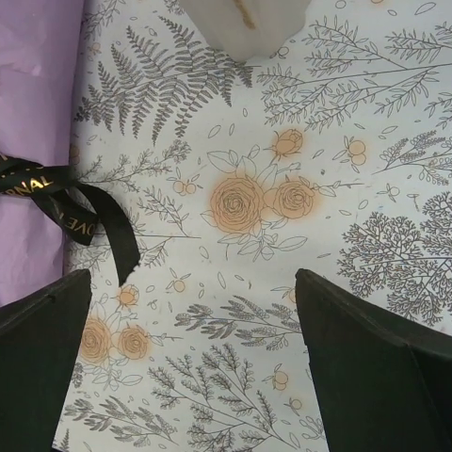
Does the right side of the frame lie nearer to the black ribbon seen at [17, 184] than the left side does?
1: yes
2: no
2
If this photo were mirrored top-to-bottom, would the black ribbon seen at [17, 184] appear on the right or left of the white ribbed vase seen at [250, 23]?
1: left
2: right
1
